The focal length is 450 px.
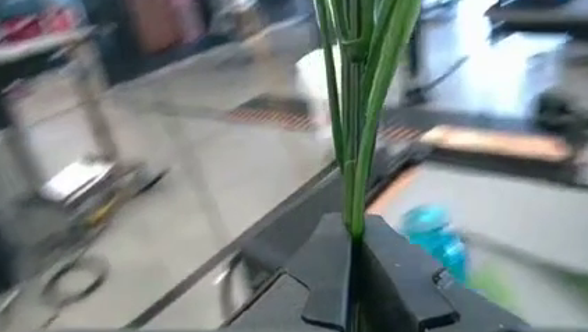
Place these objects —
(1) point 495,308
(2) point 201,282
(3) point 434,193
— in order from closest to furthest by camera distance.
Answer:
1. (1) point 495,308
2. (3) point 434,193
3. (2) point 201,282

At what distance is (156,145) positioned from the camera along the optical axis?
356.8 centimetres

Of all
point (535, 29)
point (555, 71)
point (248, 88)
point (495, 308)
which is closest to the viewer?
point (495, 308)

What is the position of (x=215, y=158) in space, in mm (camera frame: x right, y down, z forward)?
(-548, -53, 3184)

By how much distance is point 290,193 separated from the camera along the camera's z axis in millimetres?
2554

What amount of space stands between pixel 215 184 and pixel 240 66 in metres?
2.825

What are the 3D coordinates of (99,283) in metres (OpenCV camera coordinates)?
(-0.904, 0.548, 2.132)

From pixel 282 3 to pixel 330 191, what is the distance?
14.812 feet

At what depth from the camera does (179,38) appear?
5.139m

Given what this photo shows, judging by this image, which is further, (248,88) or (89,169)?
(248,88)

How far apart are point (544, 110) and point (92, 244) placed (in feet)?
7.956

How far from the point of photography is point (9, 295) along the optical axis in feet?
7.154

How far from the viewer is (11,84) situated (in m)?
2.393

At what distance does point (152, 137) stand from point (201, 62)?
214.2cm

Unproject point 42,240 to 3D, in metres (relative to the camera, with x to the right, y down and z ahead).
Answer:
(-1.383, 0.411, 2.528)

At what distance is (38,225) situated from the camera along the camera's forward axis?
2689 millimetres

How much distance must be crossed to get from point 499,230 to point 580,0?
898mm

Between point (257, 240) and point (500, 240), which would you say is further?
point (257, 240)

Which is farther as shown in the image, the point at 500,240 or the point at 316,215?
the point at 316,215

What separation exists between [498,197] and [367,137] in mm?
650

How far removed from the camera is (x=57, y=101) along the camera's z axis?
185.52 inches

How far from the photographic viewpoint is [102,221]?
8.691 ft

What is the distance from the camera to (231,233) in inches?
90.50
